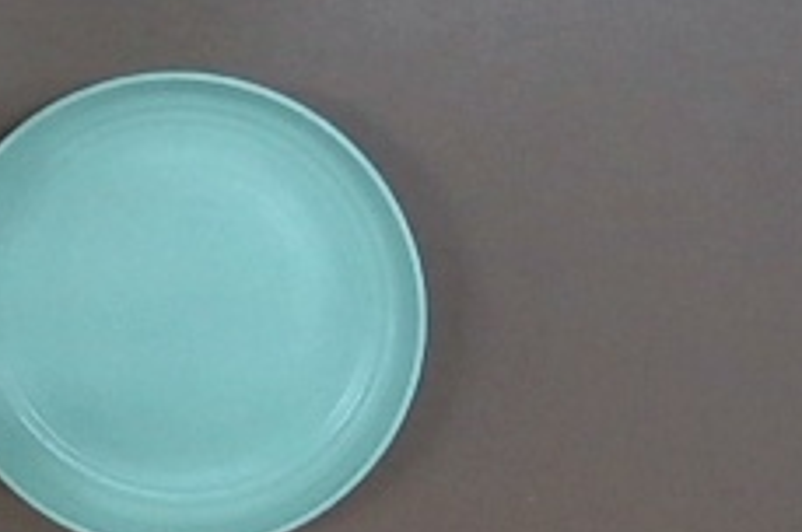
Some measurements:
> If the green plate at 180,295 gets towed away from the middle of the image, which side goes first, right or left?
Left
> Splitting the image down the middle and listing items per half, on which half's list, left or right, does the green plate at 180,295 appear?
Left
